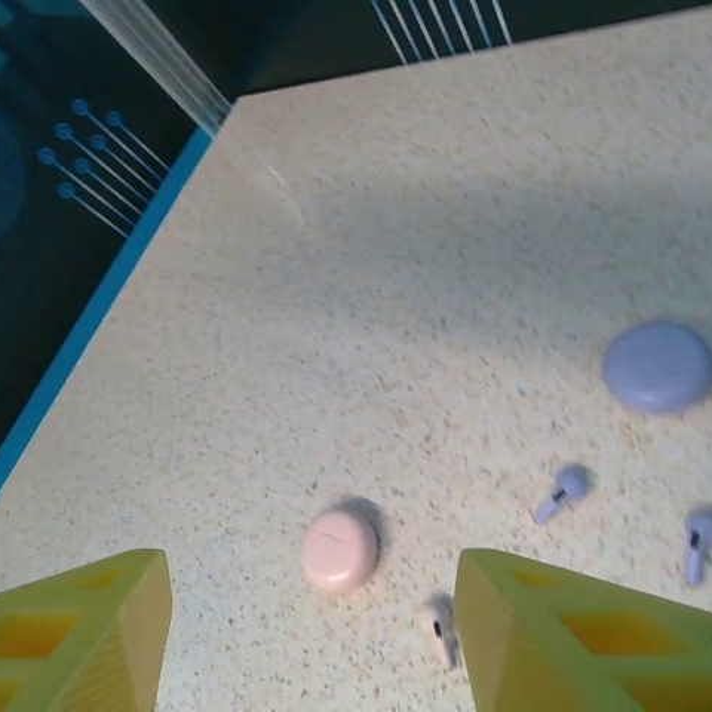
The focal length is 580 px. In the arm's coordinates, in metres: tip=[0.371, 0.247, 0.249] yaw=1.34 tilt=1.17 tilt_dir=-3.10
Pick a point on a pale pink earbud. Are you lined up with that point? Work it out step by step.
Pale pink earbud: pixel (442, 631)
Going straight down, the gripper lands at: (605, 702)
Gap right in the picture ~ -0.070 m
Gap up in the picture ~ 0.038 m
Picture right, in the arm's axes = (cos(yaw), sin(yaw)) = (cos(1.34), sin(1.34)) = (0.229, 0.973)
Picture up, in the arm's axes = (-sin(yaw), cos(yaw)) = (-0.973, 0.229)
Move = gap right * picture right + gap up * picture up = -0.070 * (0.229, 0.973) + 0.038 * (-0.973, 0.229) = (-0.053, -0.059) m
Target = tip + move = (0.371, 0.247) + (-0.053, -0.059) = (0.318, 0.188) m
Distance to move = sqrt((-0.053)**2 + (-0.059)**2) = 0.079 m
Lined up (within 0.02 m)? 0.079 >= 0.02, so no
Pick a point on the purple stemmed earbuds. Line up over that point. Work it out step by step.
Purple stemmed earbuds: pixel (561, 493)
Going straight down, the gripper lands at: (605, 702)
Gap right in the picture ~ 0.008 m (as if seen from straight overhead; perspective puts the point's pixel left of the landing spot)
Gap up in the picture ~ 0.091 m
Picture right, in the arm's axes = (cos(yaw), sin(yaw)) = (cos(1.34), sin(1.34)) = (0.229, 0.973)
Picture up, in the arm's axes = (-sin(yaw), cos(yaw)) = (-0.973, 0.229)
Move = gap right * picture right + gap up * picture up = 0.008 * (0.229, 0.973) + 0.091 * (-0.973, 0.229) = (-0.087, 0.029) m
Target = tip + move = (0.371, 0.247) + (-0.087, 0.029) = (0.284, 0.276) m
Distance to move = sqrt((-0.087)**2 + 0.029**2) = 0.092 m
Lined up already (within 0.02 m)? 0.092 >= 0.02, so no
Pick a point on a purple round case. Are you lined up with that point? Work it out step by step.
Purple round case: pixel (659, 365)
Going straight down, the gripper lands at: (605, 702)
Gap right in the picture ~ 0.071 m
Gap up in the picture ~ 0.139 m
Picture right, in the arm's axes = (cos(yaw), sin(yaw)) = (cos(1.34), sin(1.34)) = (0.229, 0.973)
Picture up, in the arm's axes = (-sin(yaw), cos(yaw)) = (-0.973, 0.229)
Move = gap right * picture right + gap up * picture up = 0.071 * (0.229, 0.973) + 0.139 * (-0.973, 0.229) = (-0.119, 0.101) m
Target = tip + move = (0.371, 0.247) + (-0.119, 0.101) = (0.252, 0.348) m
Distance to move = sqrt((-0.119)**2 + 0.101**2) = 0.156 m
Lined up (within 0.02 m)? 0.156 >= 0.02, so no
